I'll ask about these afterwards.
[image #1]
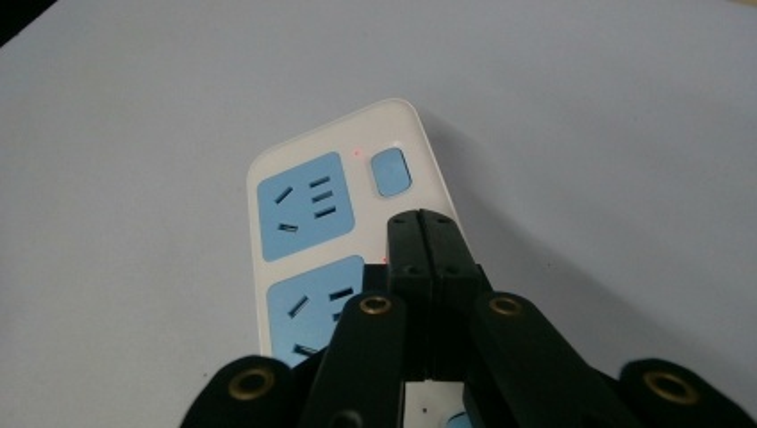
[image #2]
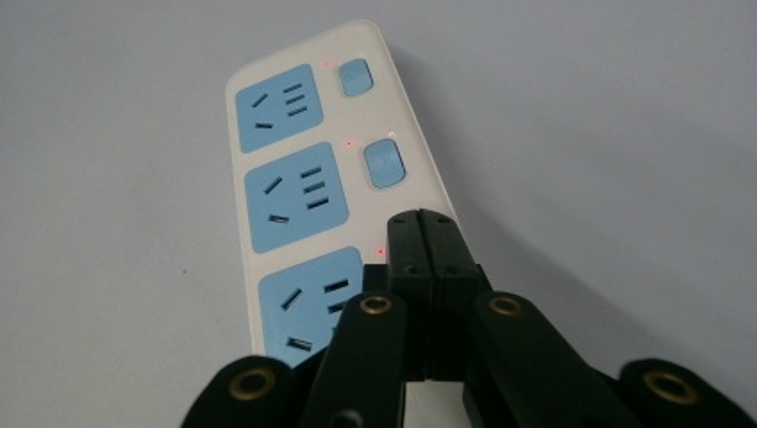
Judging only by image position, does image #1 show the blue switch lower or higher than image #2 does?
lower
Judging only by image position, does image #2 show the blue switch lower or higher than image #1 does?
higher
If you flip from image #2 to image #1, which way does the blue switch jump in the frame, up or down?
down
